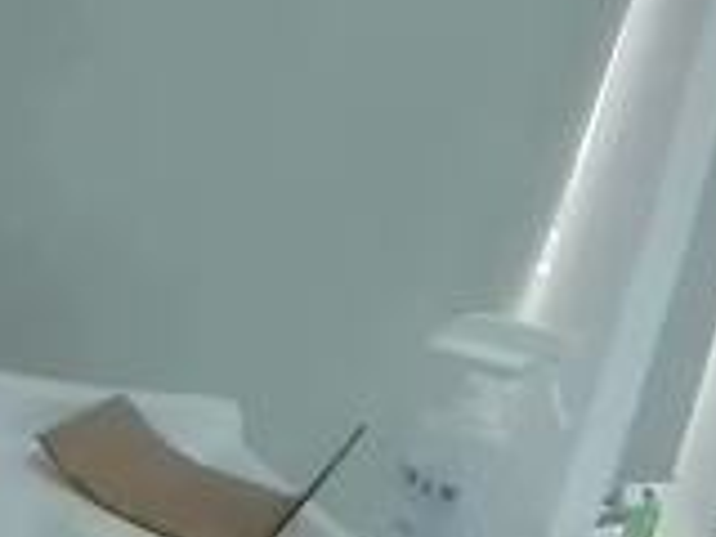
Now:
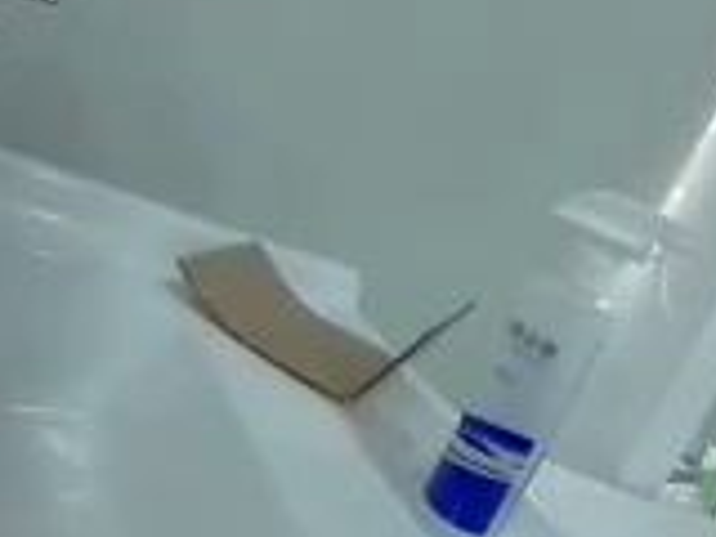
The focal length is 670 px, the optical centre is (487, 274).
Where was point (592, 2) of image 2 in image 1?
[435, 77]
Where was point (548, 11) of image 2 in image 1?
[391, 93]
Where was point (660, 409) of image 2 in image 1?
[571, 467]
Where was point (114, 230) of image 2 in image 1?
out of view
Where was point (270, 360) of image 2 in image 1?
[156, 530]
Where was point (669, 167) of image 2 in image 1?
[536, 226]
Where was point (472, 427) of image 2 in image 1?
out of view
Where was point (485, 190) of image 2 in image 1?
[356, 284]
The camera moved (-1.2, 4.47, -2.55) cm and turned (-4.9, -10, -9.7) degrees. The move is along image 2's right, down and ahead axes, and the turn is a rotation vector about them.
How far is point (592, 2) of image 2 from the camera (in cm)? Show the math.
Same point in image 1: (435, 77)
Lens distortion: too large to triangulate
Depth by eye: about 109.1 cm
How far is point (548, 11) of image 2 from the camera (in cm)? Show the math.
Same point in image 1: (391, 93)
Lens distortion: too large to triangulate
Depth by eye: about 104.9 cm
